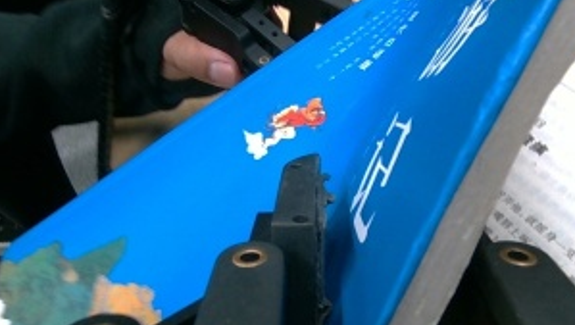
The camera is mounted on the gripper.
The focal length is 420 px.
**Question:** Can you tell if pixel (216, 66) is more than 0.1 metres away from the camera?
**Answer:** Yep.

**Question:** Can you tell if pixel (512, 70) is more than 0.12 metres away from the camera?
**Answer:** Nope.

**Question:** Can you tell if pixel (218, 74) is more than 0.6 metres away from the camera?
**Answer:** Nope.

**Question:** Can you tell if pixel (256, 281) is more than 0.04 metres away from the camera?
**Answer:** Yep.

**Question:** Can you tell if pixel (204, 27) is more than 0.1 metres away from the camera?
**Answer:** Yep.

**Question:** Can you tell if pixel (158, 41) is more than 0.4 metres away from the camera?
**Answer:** Nope.

